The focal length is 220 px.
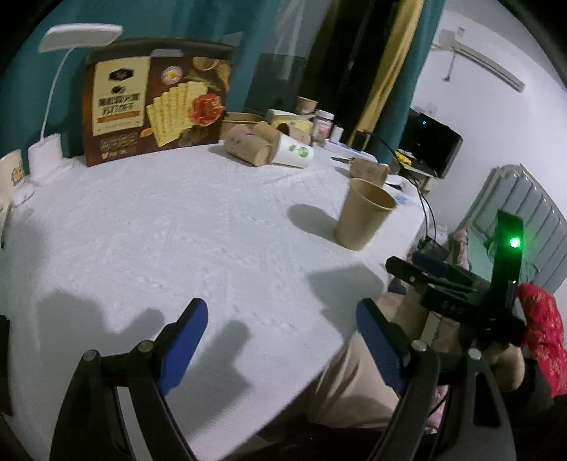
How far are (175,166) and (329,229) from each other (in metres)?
0.300

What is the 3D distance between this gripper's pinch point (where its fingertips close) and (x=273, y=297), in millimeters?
83

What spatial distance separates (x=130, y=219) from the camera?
0.756 ft

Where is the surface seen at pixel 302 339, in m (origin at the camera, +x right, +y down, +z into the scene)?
(0.019, 0.090, 0.182)

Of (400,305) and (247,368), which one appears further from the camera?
(400,305)

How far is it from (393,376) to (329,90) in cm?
137.4

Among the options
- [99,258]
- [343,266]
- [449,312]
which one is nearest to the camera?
[449,312]

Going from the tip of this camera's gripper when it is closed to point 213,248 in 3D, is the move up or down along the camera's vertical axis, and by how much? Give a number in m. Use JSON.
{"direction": "up", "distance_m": 0.026}

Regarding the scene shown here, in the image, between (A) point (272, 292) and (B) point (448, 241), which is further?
(B) point (448, 241)

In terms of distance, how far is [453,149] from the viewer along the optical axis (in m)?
1.265

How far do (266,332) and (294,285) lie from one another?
2.57 inches

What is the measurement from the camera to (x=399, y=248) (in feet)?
1.126

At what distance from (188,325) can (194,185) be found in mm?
283

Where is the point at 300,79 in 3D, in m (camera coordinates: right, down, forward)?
(0.125, -1.027, 1.113)

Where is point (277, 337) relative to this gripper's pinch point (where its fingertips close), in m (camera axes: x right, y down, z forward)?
(-0.003, 0.050, 0.048)

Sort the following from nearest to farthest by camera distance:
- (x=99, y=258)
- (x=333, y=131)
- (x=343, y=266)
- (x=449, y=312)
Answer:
(x=449, y=312), (x=99, y=258), (x=343, y=266), (x=333, y=131)

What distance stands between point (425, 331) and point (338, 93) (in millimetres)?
1429

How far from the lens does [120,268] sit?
177 mm

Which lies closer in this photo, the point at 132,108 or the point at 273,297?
the point at 273,297

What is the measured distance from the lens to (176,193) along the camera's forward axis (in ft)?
0.970

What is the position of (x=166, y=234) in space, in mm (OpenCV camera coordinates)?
(-134, -7, 230)

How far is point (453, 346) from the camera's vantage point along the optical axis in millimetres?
521

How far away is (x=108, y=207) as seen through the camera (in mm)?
232

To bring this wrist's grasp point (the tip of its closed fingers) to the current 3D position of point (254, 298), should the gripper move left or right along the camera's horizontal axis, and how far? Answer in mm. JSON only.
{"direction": "left", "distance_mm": 25}

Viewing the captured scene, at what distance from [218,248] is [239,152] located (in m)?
0.257

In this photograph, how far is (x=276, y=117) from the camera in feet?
1.774

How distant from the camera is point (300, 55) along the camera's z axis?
3.381 ft
